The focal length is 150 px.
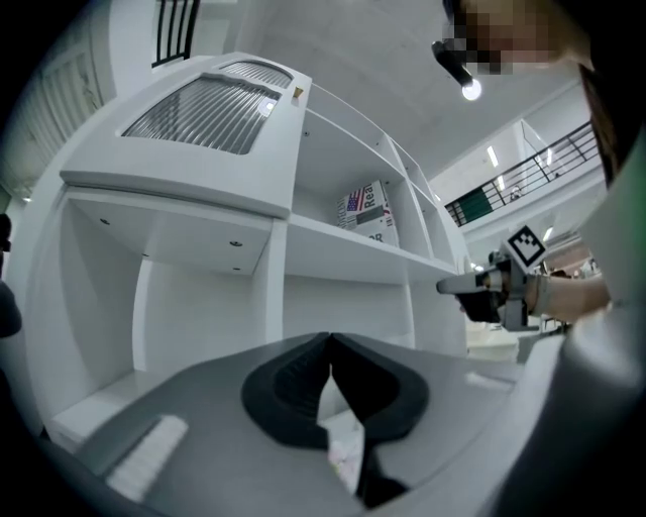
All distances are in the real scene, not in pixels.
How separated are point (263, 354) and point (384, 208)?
17.01 inches

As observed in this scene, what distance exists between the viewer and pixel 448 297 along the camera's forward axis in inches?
21.38

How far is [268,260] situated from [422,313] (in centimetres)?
75.5

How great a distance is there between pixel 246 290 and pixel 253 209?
277 millimetres

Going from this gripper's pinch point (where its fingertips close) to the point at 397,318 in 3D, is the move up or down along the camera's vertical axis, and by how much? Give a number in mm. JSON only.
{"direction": "down", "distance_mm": 216}

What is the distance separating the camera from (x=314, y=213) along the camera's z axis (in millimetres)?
501

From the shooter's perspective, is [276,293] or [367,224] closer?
[276,293]

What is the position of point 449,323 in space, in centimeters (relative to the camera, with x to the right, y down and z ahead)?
(53.3, 28.2, 51.8)

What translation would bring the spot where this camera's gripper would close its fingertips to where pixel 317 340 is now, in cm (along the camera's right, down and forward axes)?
(-1.3, 0.3, -1.4)

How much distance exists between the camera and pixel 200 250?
0.189 meters

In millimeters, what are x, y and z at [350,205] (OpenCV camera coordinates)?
(87, -181, 504)

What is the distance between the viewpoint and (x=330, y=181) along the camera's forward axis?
19.32 inches

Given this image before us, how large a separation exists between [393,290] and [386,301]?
7.7 cm

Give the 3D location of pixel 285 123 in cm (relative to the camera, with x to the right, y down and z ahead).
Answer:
(-6.4, -21.3, 19.1)

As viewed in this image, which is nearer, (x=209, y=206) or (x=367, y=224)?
(x=209, y=206)

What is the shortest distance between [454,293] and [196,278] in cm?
52.5

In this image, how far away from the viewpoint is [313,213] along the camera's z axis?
1.633 feet

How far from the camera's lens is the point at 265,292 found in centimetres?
13.7

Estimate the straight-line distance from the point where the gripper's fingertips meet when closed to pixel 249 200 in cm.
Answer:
13.8

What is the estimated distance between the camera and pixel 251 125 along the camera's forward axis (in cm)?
16.0

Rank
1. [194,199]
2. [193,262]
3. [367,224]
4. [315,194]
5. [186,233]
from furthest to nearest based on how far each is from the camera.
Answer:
[315,194]
[367,224]
[193,262]
[186,233]
[194,199]

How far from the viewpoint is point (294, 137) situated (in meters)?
0.192

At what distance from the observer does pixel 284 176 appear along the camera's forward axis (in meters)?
0.161

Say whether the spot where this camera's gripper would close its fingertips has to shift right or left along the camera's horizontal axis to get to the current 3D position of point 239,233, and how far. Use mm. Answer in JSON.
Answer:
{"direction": "left", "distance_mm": 102}

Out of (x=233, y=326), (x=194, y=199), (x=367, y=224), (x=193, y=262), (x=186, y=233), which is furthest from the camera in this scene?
(x=367, y=224)

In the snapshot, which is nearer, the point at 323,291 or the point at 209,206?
the point at 209,206

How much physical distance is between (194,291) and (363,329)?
528mm
